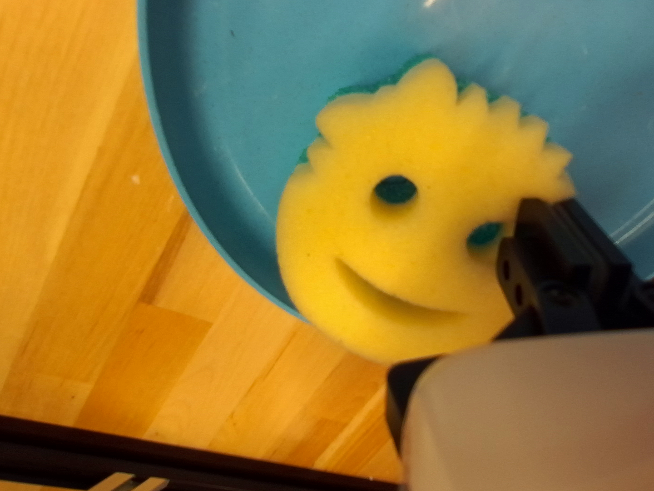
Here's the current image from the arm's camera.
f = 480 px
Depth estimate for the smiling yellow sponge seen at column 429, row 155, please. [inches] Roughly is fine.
6 in, roughly.
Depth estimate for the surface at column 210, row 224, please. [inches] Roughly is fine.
7 in, roughly.
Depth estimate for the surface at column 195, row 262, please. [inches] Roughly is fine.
8 in, roughly.
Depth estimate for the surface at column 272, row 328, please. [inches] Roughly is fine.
9 in, roughly.
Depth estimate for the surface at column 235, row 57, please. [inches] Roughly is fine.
6 in, roughly.
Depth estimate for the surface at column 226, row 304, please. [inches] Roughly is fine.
9 in, roughly.
